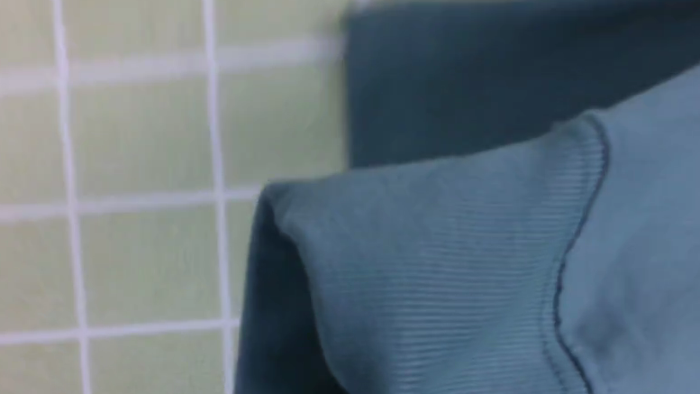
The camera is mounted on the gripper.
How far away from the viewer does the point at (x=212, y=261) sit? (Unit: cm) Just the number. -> 24.2
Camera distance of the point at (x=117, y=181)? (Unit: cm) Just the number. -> 24.5
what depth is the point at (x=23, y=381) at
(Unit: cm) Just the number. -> 25.3
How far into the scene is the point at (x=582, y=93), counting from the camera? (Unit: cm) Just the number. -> 22.7
